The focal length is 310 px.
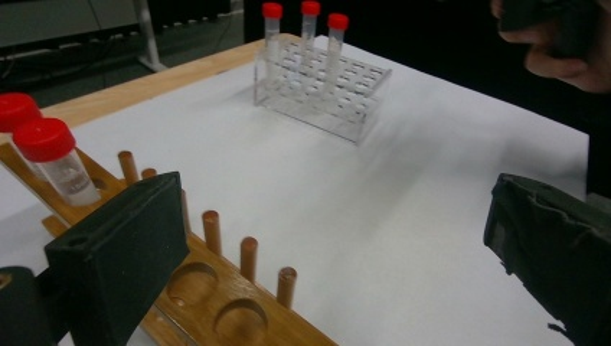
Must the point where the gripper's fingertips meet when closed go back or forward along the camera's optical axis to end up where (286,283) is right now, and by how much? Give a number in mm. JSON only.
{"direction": "forward", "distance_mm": 51}

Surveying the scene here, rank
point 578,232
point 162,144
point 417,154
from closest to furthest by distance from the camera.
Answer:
point 578,232, point 162,144, point 417,154

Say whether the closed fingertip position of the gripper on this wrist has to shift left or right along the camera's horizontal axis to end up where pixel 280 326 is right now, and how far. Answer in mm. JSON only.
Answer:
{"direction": "left", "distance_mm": 21}

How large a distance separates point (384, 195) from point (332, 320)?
0.15 metres

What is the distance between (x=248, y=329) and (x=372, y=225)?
0.18 m

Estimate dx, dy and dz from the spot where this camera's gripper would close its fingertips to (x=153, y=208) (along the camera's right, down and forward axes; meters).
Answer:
(-0.045, 0.001, -0.041)

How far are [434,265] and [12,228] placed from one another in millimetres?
348

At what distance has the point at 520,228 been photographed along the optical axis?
0.07 meters

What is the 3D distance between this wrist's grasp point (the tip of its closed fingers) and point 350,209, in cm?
19.9

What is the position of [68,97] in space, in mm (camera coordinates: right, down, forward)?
(-1113, -358, 1456)

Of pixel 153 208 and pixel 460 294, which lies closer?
pixel 153 208

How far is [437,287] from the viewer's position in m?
0.25

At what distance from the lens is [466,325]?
0.759ft

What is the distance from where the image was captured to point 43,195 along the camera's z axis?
0.17 meters

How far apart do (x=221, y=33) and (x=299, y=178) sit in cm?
224.3

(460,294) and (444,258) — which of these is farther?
(444,258)

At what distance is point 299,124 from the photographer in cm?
40.6

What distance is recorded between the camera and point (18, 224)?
25.3 cm

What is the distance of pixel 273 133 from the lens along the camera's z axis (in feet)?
1.27

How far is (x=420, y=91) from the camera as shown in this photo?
51.7 cm

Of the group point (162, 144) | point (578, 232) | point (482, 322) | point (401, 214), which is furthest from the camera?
point (162, 144)

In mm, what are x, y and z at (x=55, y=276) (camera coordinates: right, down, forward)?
(-45, 18, 55)

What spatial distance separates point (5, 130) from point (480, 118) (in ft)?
1.72

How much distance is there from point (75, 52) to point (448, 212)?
2205mm

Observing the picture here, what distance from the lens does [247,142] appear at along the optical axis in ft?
1.20

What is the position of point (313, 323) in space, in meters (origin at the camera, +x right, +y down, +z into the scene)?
(0.005, 0.106, 0.221)

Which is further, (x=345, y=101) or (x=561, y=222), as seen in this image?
(x=345, y=101)
